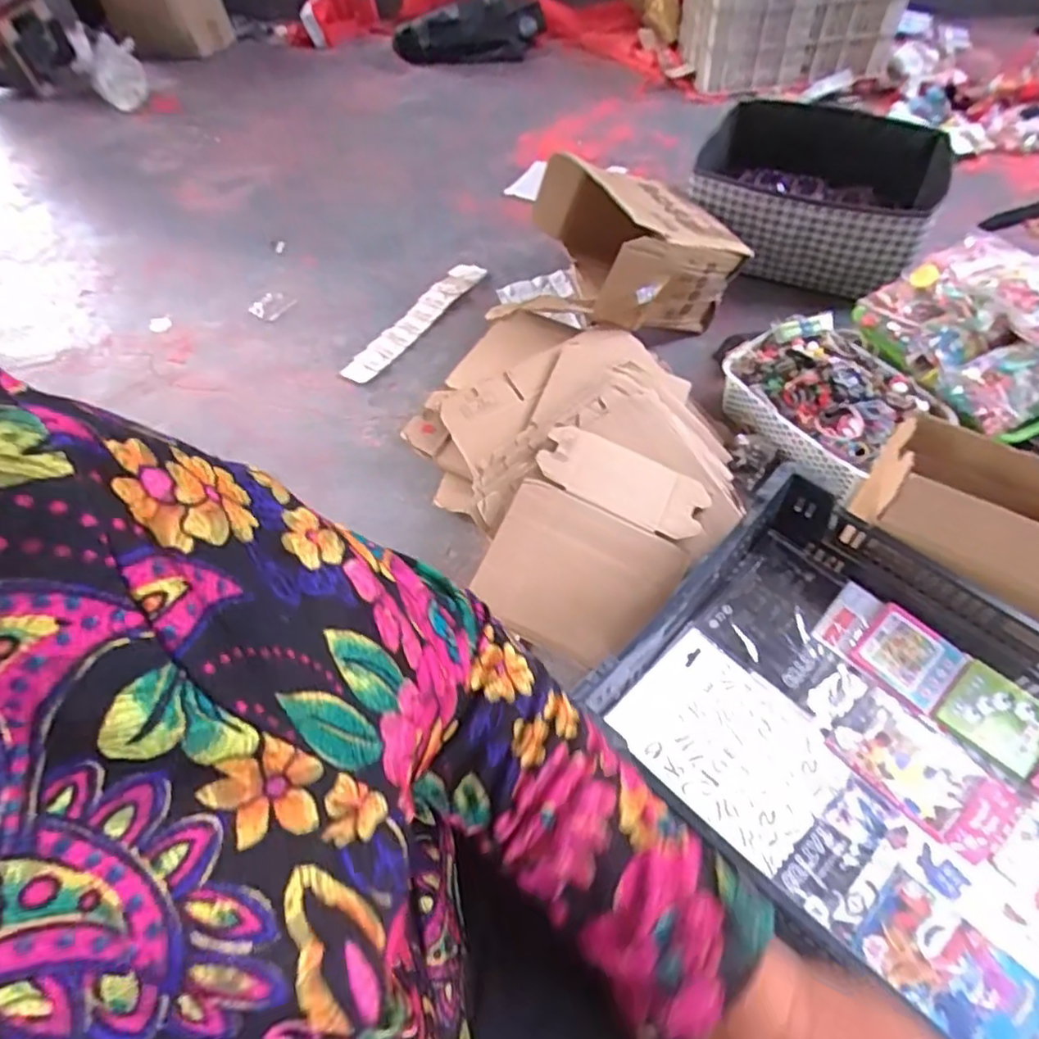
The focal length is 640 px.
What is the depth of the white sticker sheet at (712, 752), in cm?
69.3
